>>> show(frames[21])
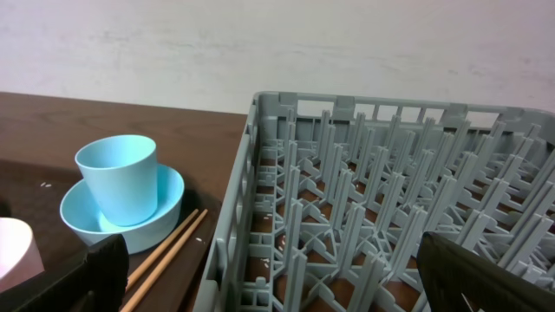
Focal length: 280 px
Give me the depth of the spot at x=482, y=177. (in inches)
16.7 inches
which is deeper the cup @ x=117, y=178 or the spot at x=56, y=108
the spot at x=56, y=108
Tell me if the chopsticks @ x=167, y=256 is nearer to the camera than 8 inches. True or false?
false
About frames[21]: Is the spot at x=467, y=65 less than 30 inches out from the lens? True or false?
true
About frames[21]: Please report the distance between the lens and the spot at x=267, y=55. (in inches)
21.7 inches
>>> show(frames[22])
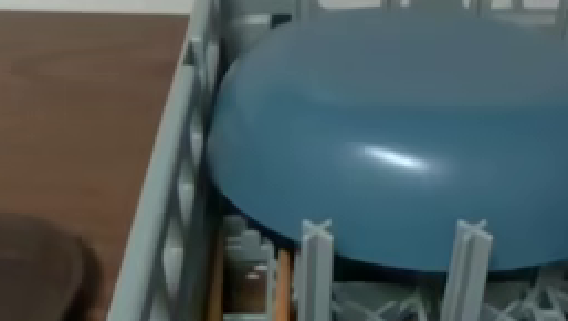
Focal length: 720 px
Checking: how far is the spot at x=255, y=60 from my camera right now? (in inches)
12.7 inches
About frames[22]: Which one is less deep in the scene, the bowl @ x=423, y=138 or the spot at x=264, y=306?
the bowl @ x=423, y=138
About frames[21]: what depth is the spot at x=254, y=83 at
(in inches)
23.0 inches
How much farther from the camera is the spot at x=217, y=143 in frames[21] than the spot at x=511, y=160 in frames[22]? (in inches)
9.8 inches
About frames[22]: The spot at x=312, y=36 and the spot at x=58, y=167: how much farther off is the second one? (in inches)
3.8 inches
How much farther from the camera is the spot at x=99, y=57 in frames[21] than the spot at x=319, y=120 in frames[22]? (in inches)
12.7 inches
